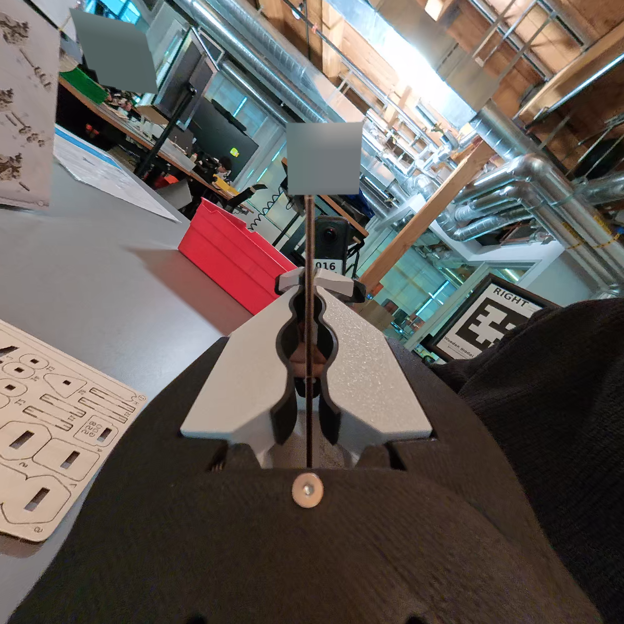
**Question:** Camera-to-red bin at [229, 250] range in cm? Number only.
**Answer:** 45.3

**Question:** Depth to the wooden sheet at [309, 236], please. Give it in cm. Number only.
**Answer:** 12.0

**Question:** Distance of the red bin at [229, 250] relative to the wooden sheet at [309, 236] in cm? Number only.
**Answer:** 36.9

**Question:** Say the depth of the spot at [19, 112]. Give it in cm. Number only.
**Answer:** 23.2

